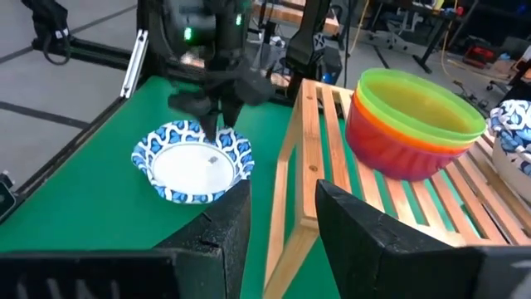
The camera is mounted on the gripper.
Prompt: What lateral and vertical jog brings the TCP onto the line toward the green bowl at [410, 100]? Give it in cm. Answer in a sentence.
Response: In its own frame, the gripper should go toward the green bowl at [410, 100] by 15.1 centimeters right and 0.1 centimeters up.

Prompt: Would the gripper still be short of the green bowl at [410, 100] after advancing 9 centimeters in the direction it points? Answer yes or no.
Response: yes

